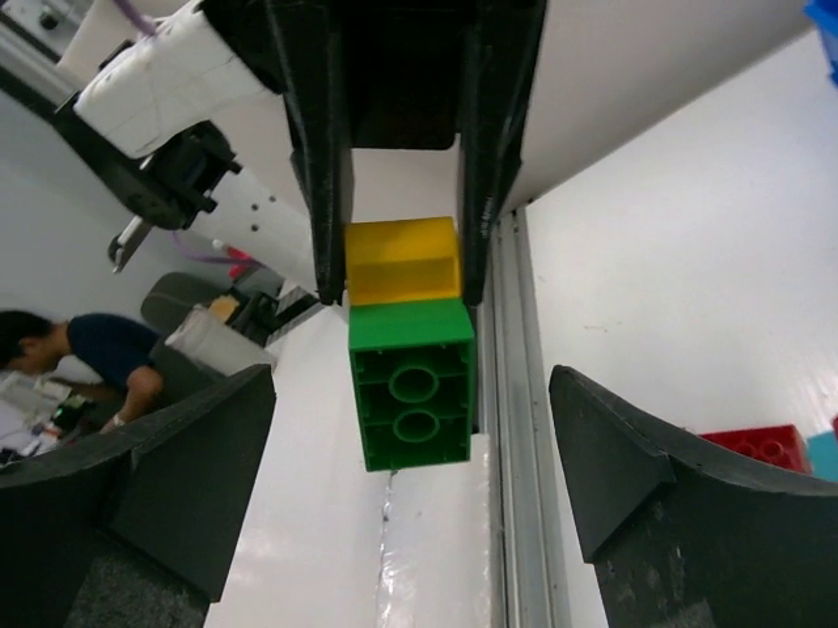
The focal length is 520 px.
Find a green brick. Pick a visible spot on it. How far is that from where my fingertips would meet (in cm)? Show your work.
Where the fingertips would meet: at (410, 376), depth ≈ 14.9 cm
Green brick: at (411, 349), depth ≈ 14.1 cm
Ahead = object depth − fingertip depth = 14.1 − 14.9 = -0.8 cm
Right of the fingertips ≈ 0.1 cm
Down from the fingertips ≈ -0.8 cm
Total distance = √(ahead² + right² + down²) = √((-0.8)² + 0.1² + (-0.8)²) = 1.1 cm
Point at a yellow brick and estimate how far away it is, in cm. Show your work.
Position in the image: (400, 261)
Edges: (348, 265), (459, 257)
Size in pixels = √((459 − 348)² + (265 − 257)²) = 111 px
Physical size ≈ 3.1 cm
Distance from the camera = focal length × physical size / size in pixels = 520 × 3.1 / 111 = 14.5 cm
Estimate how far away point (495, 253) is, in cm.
73.2
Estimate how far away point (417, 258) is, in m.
0.143
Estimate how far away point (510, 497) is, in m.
0.483
